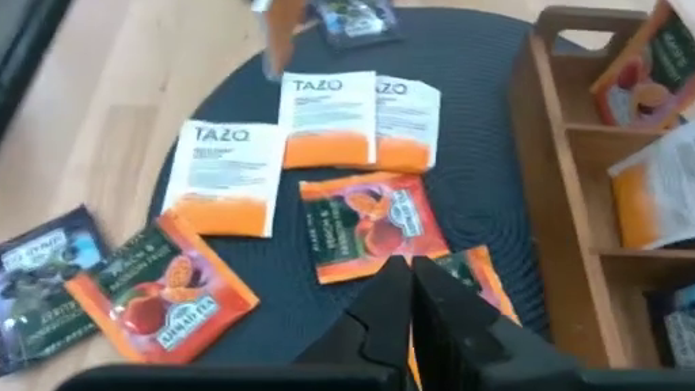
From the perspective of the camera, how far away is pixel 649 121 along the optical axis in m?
0.254

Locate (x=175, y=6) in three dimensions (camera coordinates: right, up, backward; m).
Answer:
(-0.136, 0.150, -0.360)

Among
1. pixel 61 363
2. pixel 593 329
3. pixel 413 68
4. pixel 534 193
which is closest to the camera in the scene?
pixel 593 329

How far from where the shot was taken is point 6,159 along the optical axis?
283 millimetres

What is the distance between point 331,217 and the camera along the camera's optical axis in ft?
0.847

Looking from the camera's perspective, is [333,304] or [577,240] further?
[333,304]

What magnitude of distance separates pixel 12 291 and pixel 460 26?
0.345 m

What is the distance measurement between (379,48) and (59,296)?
0.261 metres

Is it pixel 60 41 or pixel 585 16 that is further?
pixel 60 41

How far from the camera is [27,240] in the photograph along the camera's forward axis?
0.250 m

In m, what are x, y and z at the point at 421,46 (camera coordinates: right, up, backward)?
(0.057, 0.114, -0.340)

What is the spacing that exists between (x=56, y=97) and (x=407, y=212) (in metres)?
0.251

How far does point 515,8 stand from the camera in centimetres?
37.0

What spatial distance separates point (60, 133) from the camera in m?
0.294

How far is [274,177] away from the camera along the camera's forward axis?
272mm

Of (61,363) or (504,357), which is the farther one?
(61,363)

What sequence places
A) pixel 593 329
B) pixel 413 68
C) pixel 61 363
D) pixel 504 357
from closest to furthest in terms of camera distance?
1. pixel 504 357
2. pixel 593 329
3. pixel 61 363
4. pixel 413 68

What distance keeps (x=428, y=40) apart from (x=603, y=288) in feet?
0.747

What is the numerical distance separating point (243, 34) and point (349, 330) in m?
0.322

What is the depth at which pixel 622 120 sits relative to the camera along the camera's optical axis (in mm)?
274

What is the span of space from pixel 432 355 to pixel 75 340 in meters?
0.211

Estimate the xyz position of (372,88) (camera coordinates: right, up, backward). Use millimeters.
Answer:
(18, 74, -308)

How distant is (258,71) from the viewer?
1.055 feet
